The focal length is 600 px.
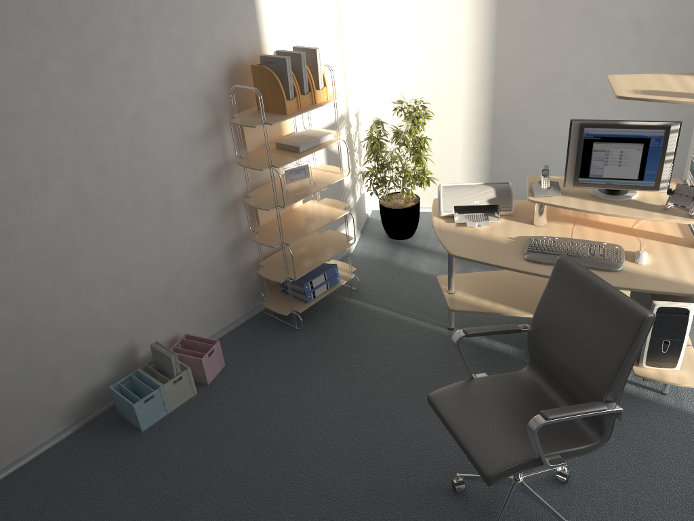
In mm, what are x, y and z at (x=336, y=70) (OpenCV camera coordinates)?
(-73, -1324, 4186)

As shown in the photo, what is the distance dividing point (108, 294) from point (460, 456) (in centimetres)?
203

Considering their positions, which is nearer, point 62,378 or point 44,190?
point 44,190

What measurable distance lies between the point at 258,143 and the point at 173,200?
644mm

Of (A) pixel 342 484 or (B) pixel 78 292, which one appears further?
(B) pixel 78 292

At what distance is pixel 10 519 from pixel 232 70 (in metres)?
2.57

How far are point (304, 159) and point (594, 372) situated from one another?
249cm

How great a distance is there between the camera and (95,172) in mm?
3012

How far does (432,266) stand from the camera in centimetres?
449

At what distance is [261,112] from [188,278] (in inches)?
43.7

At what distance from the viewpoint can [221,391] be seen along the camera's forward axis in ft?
11.4

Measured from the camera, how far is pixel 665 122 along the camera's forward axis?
2979 mm

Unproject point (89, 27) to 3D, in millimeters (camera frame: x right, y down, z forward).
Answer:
(-1197, -1084, 2797)

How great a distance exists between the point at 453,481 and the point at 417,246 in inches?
91.4

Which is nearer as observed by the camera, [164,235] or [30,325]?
[30,325]

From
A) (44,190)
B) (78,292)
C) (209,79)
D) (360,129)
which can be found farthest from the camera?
(360,129)

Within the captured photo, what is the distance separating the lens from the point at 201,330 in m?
3.84

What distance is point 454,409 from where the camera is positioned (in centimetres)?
246

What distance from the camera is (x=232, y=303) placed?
3.98 m

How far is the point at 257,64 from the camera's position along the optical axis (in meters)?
3.43

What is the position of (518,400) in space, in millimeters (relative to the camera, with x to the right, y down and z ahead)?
(717, 584, 2509)

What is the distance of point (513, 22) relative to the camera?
4400 millimetres

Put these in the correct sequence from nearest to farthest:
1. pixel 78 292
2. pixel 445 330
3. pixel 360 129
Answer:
pixel 78 292 < pixel 445 330 < pixel 360 129
